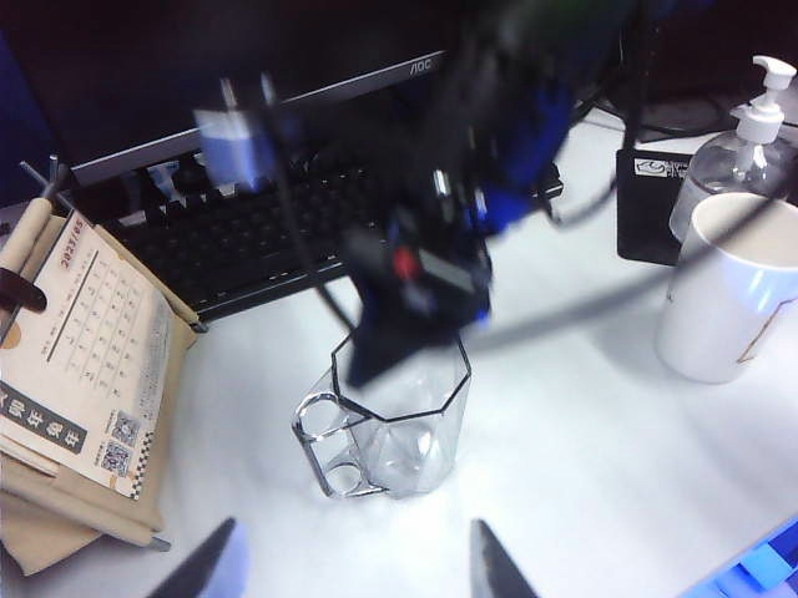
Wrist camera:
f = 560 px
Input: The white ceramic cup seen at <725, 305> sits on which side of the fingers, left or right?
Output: right
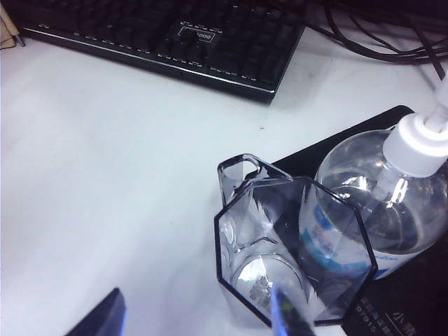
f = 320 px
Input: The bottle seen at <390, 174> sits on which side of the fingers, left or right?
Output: right
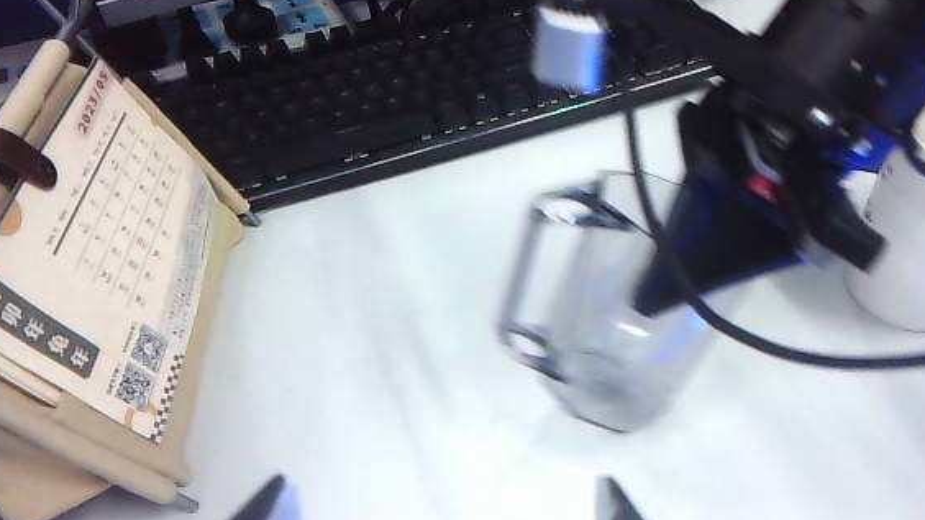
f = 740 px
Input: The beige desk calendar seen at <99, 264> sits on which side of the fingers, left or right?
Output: left
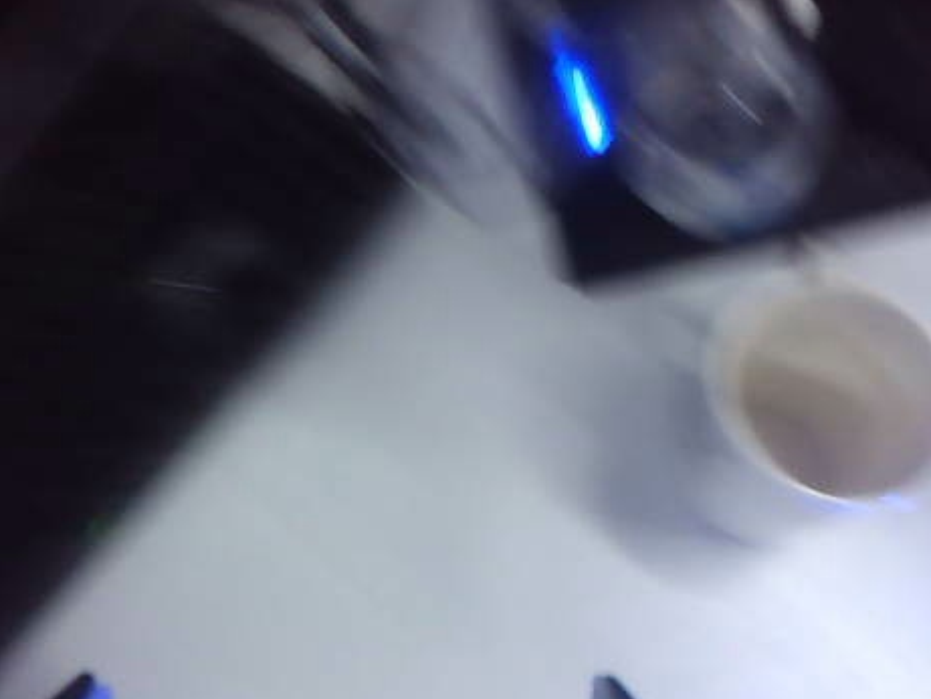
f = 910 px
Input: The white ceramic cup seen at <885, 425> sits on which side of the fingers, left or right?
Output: right
